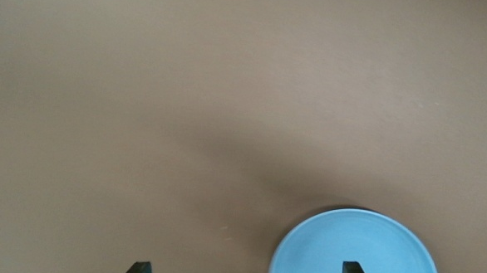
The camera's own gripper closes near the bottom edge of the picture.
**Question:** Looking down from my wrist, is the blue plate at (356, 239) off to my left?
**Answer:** No.

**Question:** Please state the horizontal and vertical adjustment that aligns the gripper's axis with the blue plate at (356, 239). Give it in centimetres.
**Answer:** right: 11.8, down: 7.0

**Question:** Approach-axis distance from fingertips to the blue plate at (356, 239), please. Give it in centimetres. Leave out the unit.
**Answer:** 22.2

